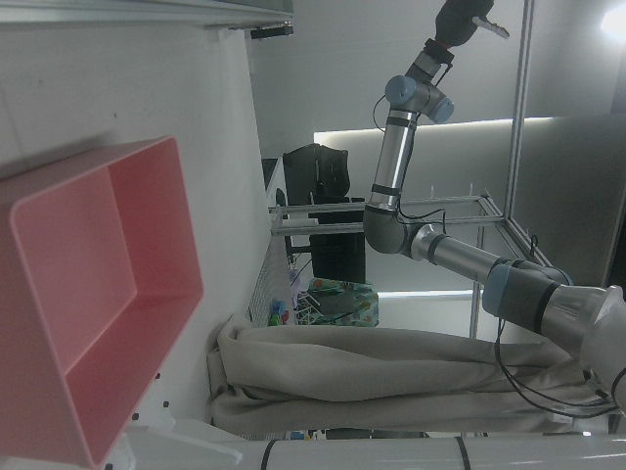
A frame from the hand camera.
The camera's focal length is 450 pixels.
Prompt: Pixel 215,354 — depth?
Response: 38.3 in

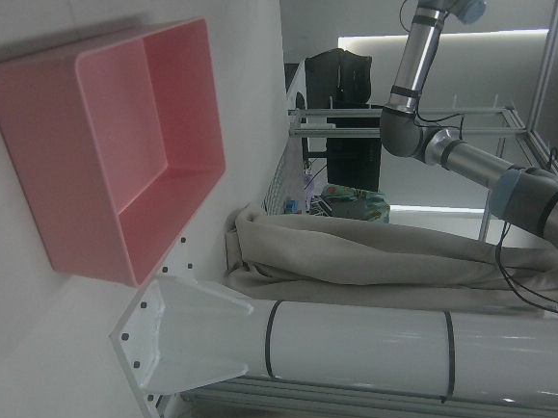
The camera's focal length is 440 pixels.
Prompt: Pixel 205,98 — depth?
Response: 26.8 in

